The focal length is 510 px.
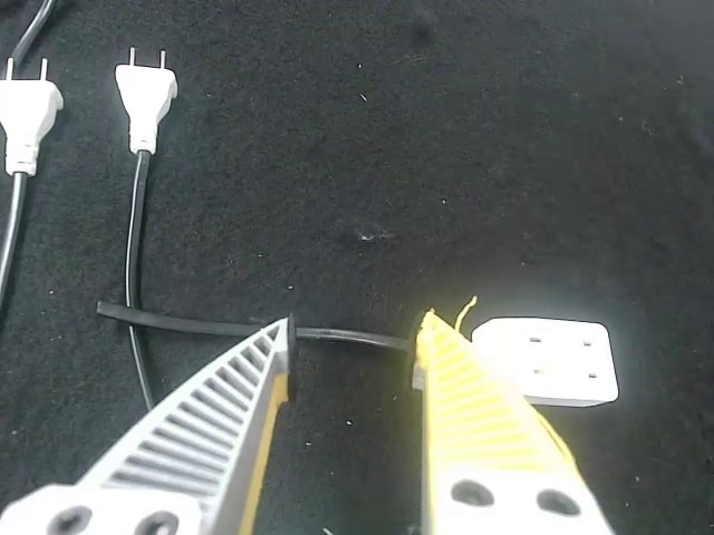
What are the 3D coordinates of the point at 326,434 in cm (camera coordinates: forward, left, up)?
(17.6, 0.6, -5.9)

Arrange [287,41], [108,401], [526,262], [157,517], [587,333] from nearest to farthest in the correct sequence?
1. [157,517]
2. [108,401]
3. [587,333]
4. [526,262]
5. [287,41]

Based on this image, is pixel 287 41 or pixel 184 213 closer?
pixel 184 213

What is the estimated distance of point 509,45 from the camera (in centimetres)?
29.3

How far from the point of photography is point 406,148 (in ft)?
0.80

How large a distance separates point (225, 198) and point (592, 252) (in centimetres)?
16.6

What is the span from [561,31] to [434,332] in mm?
267

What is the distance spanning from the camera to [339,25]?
0.28 metres

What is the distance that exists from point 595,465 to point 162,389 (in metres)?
0.16

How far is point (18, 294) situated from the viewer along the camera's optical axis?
0.587 ft

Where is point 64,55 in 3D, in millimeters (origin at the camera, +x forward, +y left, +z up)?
(232, 128, 94)

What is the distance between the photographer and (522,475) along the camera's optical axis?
7.8cm

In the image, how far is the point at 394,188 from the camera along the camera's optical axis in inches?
9.06

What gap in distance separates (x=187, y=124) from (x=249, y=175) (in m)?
0.04

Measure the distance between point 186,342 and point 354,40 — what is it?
0.18 metres

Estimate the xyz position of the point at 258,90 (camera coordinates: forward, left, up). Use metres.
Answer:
(0.243, 0.041, 0.082)

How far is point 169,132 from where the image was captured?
8.78 inches

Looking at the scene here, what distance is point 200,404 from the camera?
90 mm

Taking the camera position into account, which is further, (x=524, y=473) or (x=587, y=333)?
(x=587, y=333)

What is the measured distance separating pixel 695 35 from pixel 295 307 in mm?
332

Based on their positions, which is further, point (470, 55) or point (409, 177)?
point (470, 55)

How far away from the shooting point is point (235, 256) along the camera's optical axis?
0.20 m

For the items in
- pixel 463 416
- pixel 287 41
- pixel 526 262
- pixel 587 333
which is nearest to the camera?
pixel 463 416
